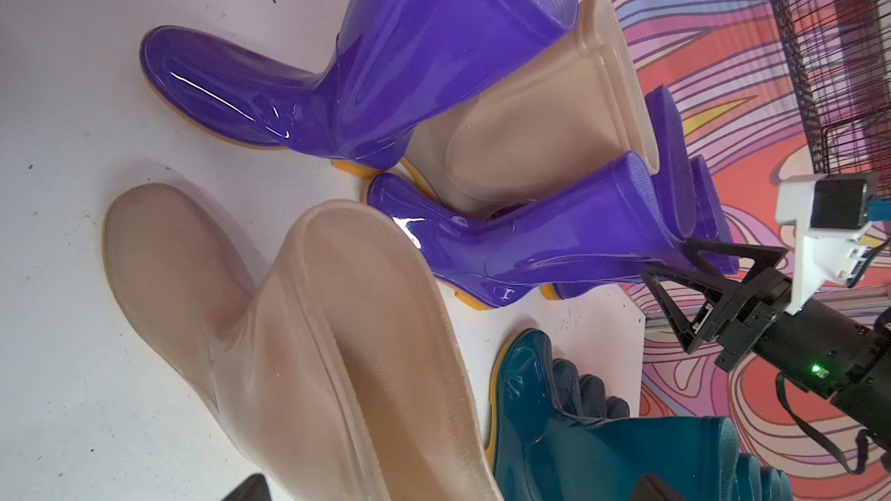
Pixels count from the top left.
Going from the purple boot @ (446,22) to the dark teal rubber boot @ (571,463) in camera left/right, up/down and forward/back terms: 0.14 m to the right, 0.35 m down and 0.17 m forward.
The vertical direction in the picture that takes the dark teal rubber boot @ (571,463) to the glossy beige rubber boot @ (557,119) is up.
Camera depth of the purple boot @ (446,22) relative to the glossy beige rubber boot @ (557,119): closer.
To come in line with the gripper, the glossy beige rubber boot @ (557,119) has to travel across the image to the left.
